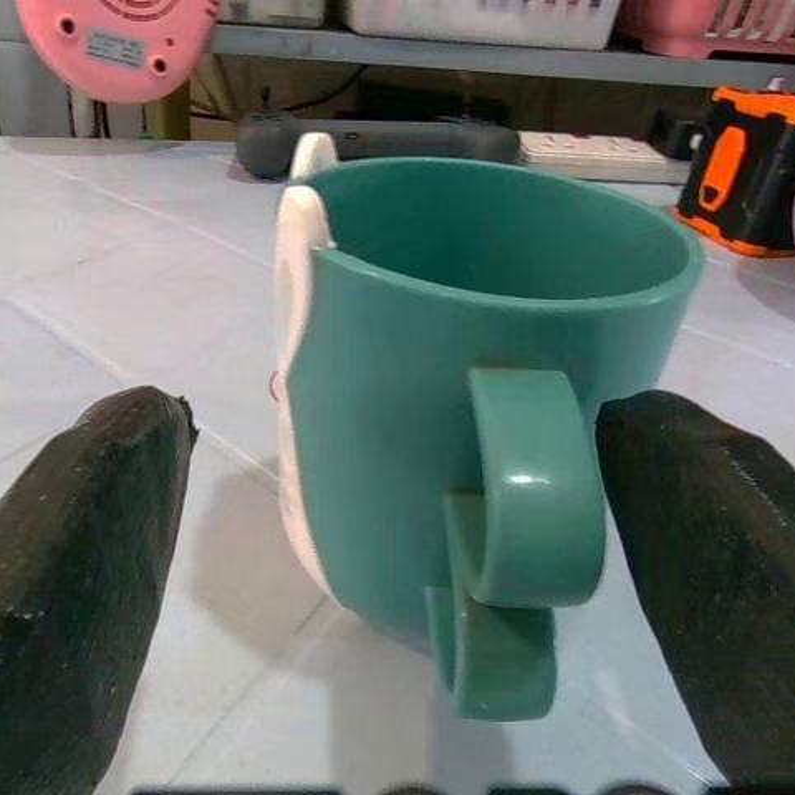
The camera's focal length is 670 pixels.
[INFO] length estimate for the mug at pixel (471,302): 0.11 metres
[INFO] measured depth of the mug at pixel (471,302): 0.10 metres
